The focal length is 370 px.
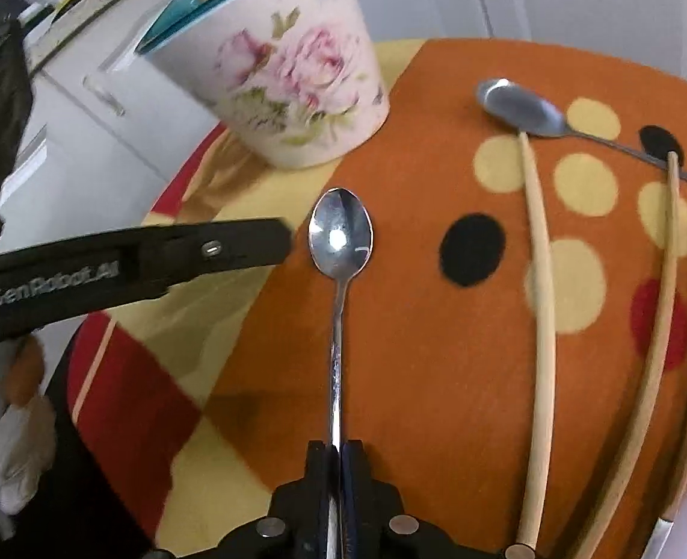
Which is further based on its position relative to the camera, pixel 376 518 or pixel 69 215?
pixel 69 215

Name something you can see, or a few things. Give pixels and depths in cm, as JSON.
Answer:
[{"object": "floral holder", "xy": [288, 82], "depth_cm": 15.6}, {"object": "steel teaspoon", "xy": [340, 239], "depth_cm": 15.9}, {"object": "long steel spoon", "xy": [523, 109], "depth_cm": 15.9}]

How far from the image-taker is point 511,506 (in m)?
0.085

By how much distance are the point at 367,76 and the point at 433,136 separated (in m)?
0.047

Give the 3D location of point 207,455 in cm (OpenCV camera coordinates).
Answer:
(-5.7, 7.1, 13.4)

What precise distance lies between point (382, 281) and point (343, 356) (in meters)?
0.034

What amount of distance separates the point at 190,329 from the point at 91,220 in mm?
514

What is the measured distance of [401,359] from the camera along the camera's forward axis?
0.412 feet

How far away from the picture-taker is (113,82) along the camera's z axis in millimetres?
482

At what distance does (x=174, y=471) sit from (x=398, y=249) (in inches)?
5.39

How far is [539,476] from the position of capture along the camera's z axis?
84 millimetres

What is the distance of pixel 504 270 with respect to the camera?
0.128 m

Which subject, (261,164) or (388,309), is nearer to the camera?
(388,309)

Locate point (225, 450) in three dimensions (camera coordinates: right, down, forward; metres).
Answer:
(-0.048, 0.067, 0.132)

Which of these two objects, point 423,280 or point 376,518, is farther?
point 423,280

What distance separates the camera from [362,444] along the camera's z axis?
4.26 inches

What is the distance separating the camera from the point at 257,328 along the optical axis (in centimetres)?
16.0

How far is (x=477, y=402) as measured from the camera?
10.7 centimetres
